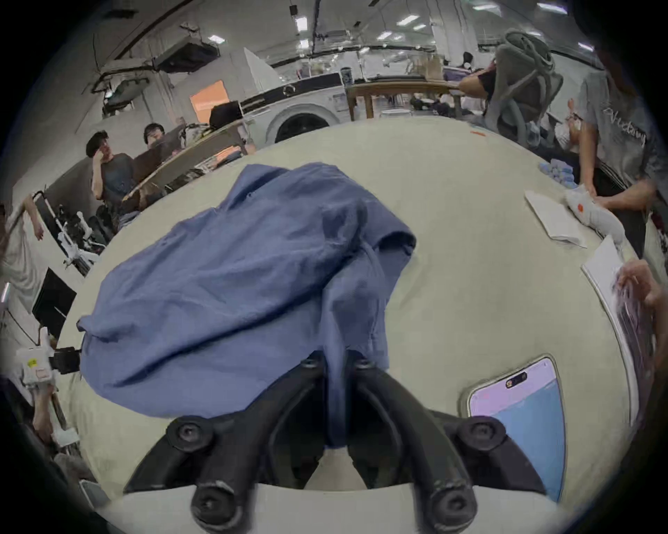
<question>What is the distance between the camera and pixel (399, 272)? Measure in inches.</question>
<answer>Somewhere near 5.3 in.</answer>
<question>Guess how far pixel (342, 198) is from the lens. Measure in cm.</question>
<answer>The depth is 19.3 cm.</answer>
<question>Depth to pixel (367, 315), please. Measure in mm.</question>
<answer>The depth is 113 mm.</answer>
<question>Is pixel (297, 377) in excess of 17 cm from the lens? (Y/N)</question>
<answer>N</answer>
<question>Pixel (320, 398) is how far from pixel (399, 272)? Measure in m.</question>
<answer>It's about 0.096 m.</answer>
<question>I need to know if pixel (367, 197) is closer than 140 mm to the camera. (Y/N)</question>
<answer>N</answer>
